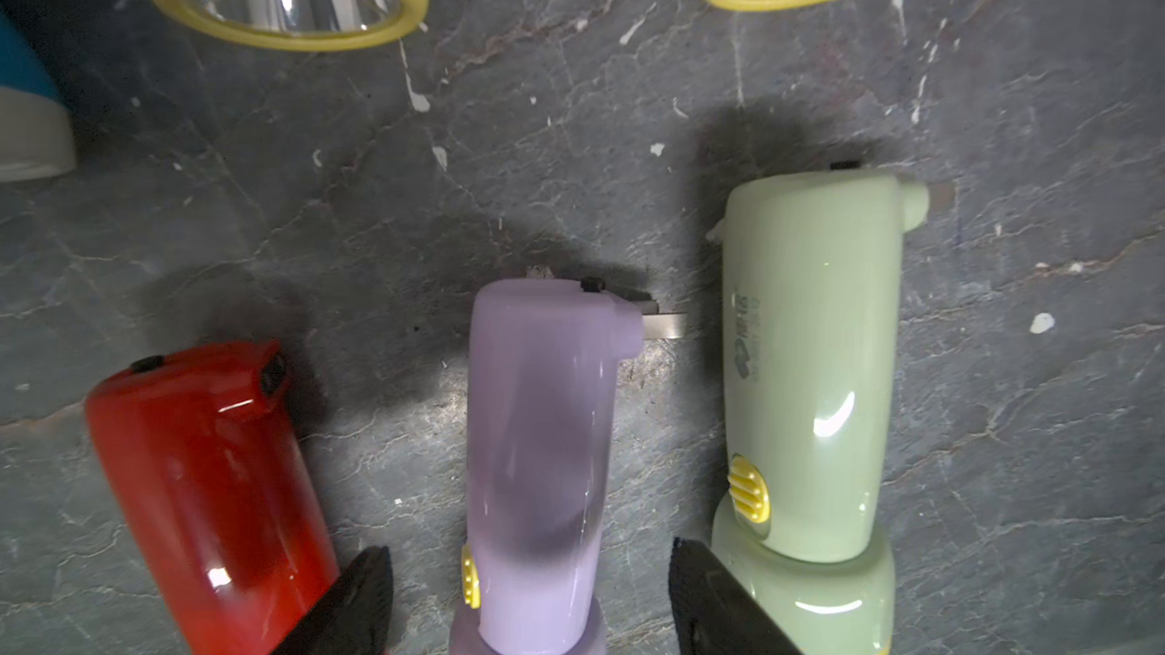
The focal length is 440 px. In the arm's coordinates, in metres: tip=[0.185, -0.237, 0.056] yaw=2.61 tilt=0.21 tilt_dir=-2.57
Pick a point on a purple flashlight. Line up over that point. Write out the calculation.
Purple flashlight: pixel (538, 459)
Where the gripper would land: (530, 545)
Offset right in the image ≈ 0.002 m
Offset up in the image ≈ 0.020 m
Image right, in the arm's axes = (cos(yaw), sin(yaw)) = (cos(2.61), sin(2.61)) = (-0.862, 0.507)
Image up, in the arm's axes = (-sin(yaw), cos(yaw)) = (-0.507, -0.862)
Move = offset right × image right + offset up × image up = 0.002 × (-0.862, 0.507) + 0.020 × (-0.507, -0.862) = (-0.012, -0.016) m
New position = tip + move = (0.185, -0.237) + (-0.012, -0.016) = (0.173, -0.253) m
Length of the move = √((-0.012)² + (-0.016)²) = 0.02000 m
Lined up already (within 0.02 m)? 0.02000 ≥ 0.02, so no
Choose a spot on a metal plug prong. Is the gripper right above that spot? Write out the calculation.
Metal plug prong: pixel (658, 321)
Where the gripper would land: (530, 545)
Offset right in the image ≈ 0.040 m
Offset up in the image ≈ 0.041 m
Image right, in the arm's axes = (cos(yaw), sin(yaw)) = (cos(2.61), sin(2.61)) = (-0.862, 0.507)
Image up, in the arm's axes = (-sin(yaw), cos(yaw)) = (-0.507, -0.862)
Move = offset right × image right + offset up × image up = 0.040 × (-0.862, 0.507) + 0.041 × (-0.507, -0.862) = (-0.055, -0.015) m
New position = tip + move = (0.185, -0.237) + (-0.055, -0.015) = (0.130, -0.252) m
Length of the move = √((-0.055)² + (-0.015)²) = 0.057 m
Lined up (within 0.02 m)? 0.057 ≥ 0.02, so no
